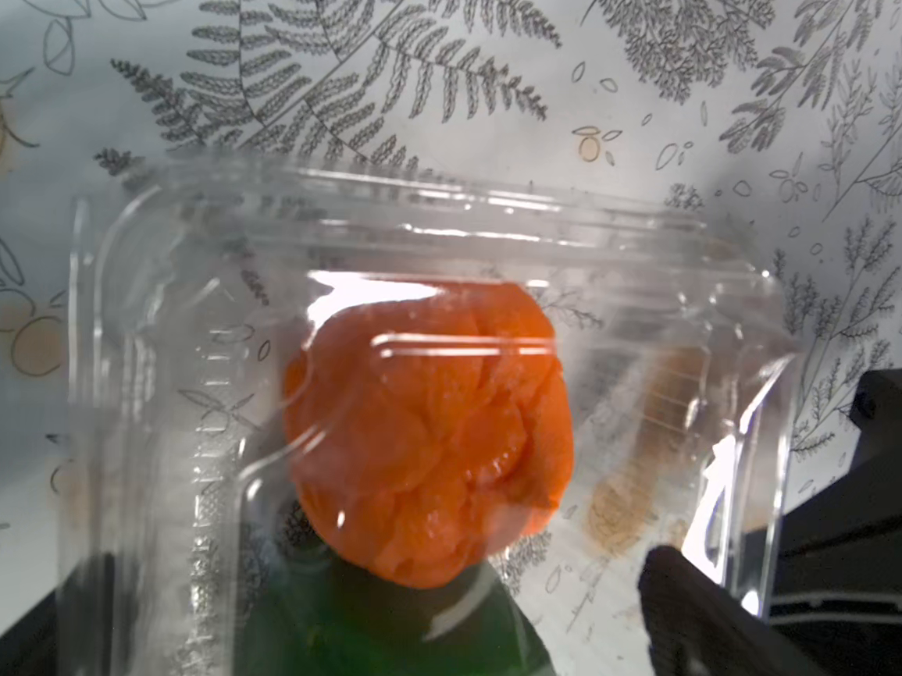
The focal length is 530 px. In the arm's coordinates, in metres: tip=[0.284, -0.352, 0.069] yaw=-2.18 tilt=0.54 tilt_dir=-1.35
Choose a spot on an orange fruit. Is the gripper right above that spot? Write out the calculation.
Orange fruit: at (444, 489)
Where the gripper would land: (373, 565)
Offset right in the image ≈ 0.015 m
Offset up in the image ≈ 0.012 m
Image right, in the arm's axes = (cos(yaw), sin(yaw)) = (cos(-2.18), sin(-2.18)) = (-0.572, -0.820)
Image up, in the arm's axes = (-sin(yaw), cos(yaw)) = (0.820, -0.572)
Move = offset right × image right + offset up × image up = 0.015 × (-0.572, -0.820) + 0.012 × (0.820, -0.572) = (0.001, -0.019) m
Target = tip + move = (0.284, -0.352) + (0.001, -0.019) = (0.285, -0.371) m
Distance to move = √(0.001² + (-0.019)²) = 0.019 m
Lined up (within 0.02 m)? 0.019 < 0.02, so yes
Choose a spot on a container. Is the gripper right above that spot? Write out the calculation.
Container: at (200, 450)
Where the gripper would land: (373, 565)
Offset right in the image ≈ -0.027 m
Offset up in the image ≈ 0.011 m
Image right, in the arm's axes = (cos(yaw), sin(yaw)) = (cos(-2.18), sin(-2.18)) = (-0.572, -0.820)
Image up, in the arm's axes = (-sin(yaw), cos(yaw)) = (0.820, -0.572)
Move = offset right × image right + offset up × image up = -0.027 × (-0.572, -0.820) + 0.011 × (0.820, -0.572) = (0.024, 0.016) m
Target = tip + move = (0.284, -0.352) + (0.024, 0.016) = (0.308, -0.336) m
Distance to move = √(0.024² + 0.016²) = 0.029 m
Lined up (within 0.02 m)? 0.029 ≥ 0.02, so no
